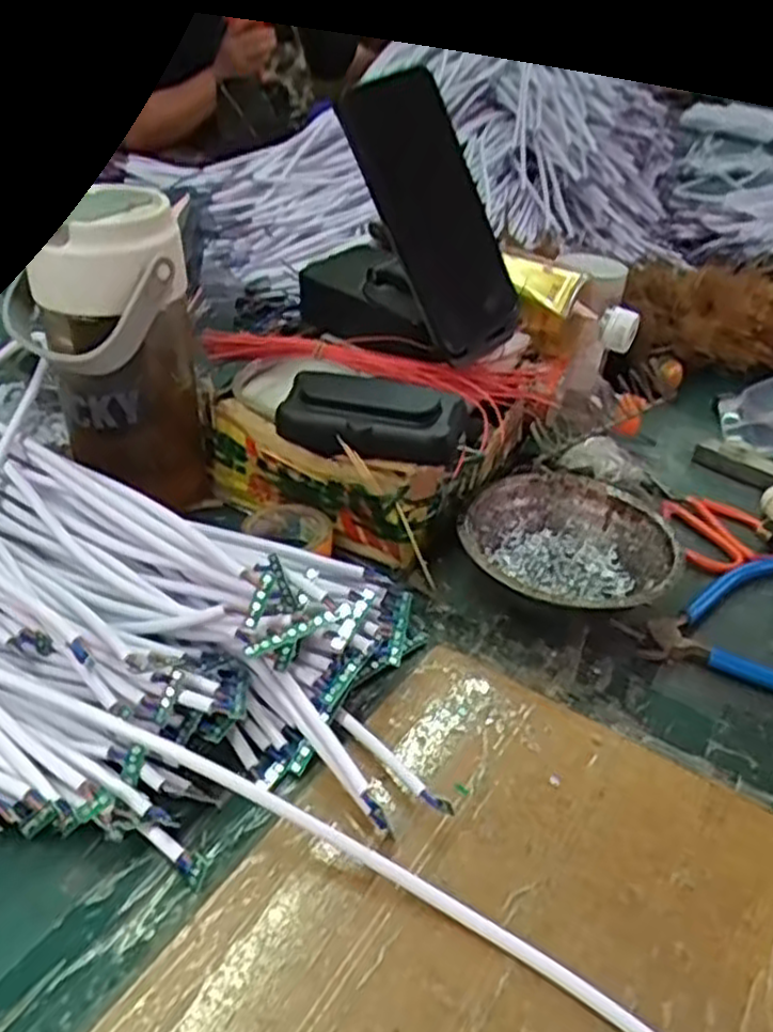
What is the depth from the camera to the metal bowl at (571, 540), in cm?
47.6
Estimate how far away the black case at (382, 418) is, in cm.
47.2
